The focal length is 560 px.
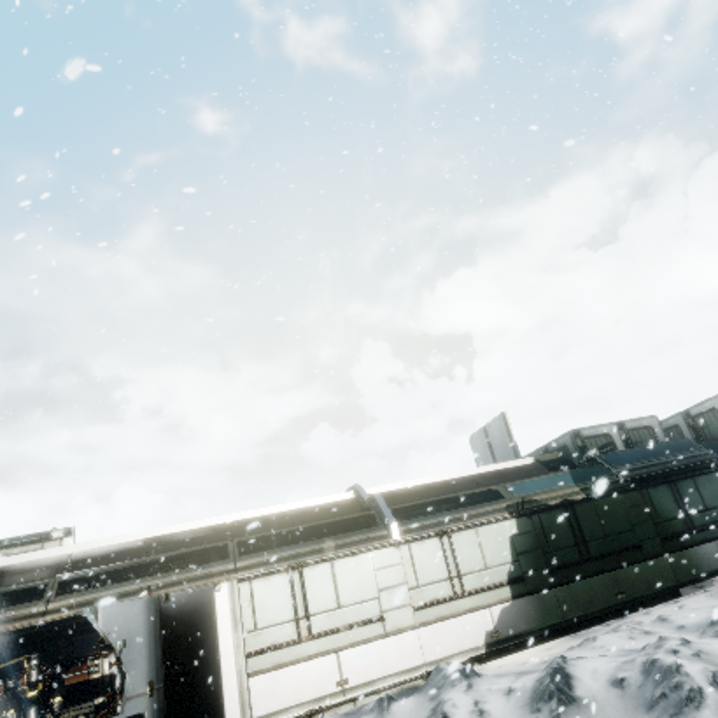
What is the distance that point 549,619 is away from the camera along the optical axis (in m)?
13.3

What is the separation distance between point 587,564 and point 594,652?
348 centimetres

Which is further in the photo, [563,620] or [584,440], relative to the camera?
[584,440]

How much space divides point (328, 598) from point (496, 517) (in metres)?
4.65

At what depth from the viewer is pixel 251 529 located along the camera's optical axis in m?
15.1

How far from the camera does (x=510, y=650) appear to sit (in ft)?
42.2

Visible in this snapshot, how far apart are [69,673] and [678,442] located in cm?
1972

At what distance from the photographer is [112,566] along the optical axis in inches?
512

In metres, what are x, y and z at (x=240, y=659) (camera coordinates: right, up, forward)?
(-2.30, -6.07, 11.90)

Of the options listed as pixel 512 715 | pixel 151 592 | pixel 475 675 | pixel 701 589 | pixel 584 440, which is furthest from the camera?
pixel 584 440

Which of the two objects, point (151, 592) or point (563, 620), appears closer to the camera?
point (151, 592)

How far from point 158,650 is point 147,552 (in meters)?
3.23

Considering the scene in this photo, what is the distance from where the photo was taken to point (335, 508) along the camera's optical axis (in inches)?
627

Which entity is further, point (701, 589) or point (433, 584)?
point (701, 589)

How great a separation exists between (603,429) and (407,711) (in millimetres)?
11653

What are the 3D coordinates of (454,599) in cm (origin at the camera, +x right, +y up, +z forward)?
(227, -556, 1307)

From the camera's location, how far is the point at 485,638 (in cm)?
1286

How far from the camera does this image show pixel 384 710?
9945mm

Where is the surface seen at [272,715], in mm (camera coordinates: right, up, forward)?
(-1603, -6942, 11495)

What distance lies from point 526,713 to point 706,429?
13.9 meters

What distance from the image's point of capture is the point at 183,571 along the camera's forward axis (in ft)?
42.0

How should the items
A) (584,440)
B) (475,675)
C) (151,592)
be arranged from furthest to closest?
1. (584,440)
2. (151,592)
3. (475,675)

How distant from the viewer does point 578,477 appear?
1605cm
